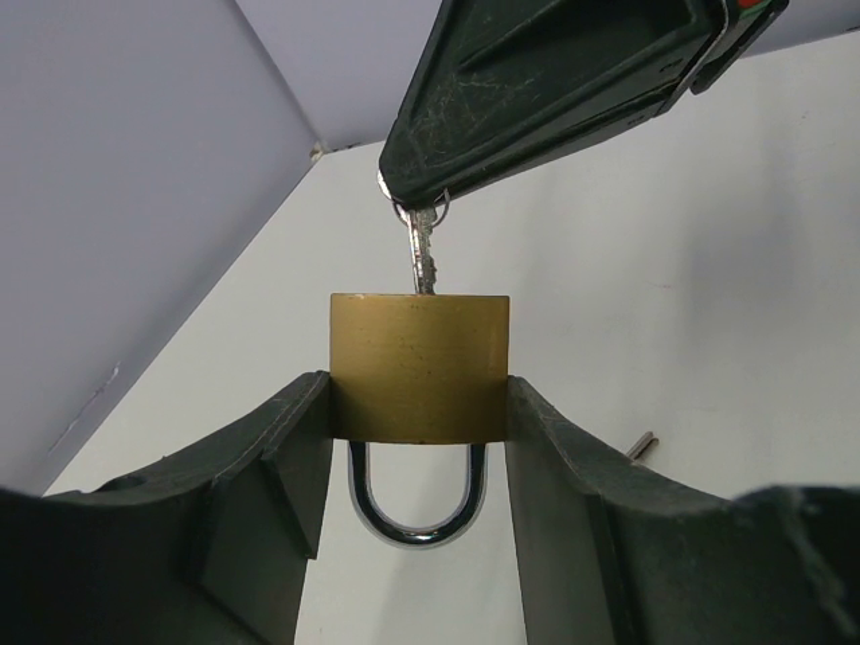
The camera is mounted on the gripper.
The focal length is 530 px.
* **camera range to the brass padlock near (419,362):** 13.6 cm
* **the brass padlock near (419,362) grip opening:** 4.7 cm
